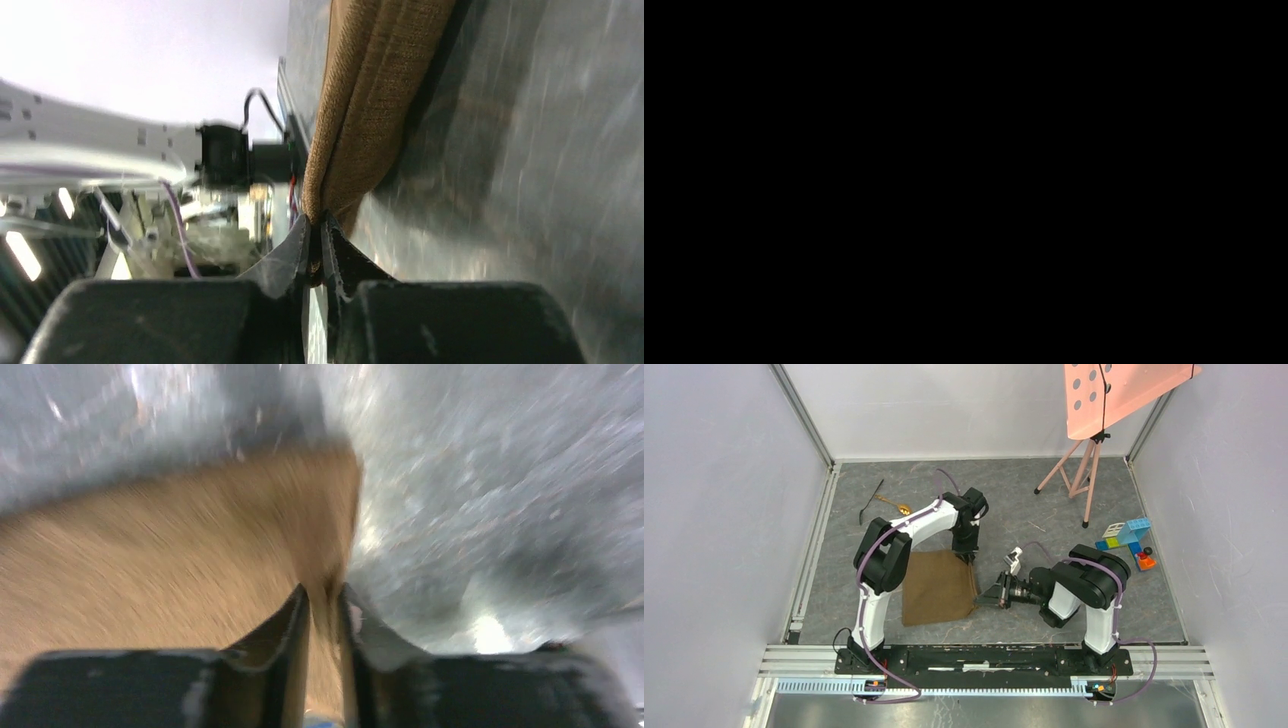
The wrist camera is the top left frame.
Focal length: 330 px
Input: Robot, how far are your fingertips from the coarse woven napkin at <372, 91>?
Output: That's about 6.1 cm.
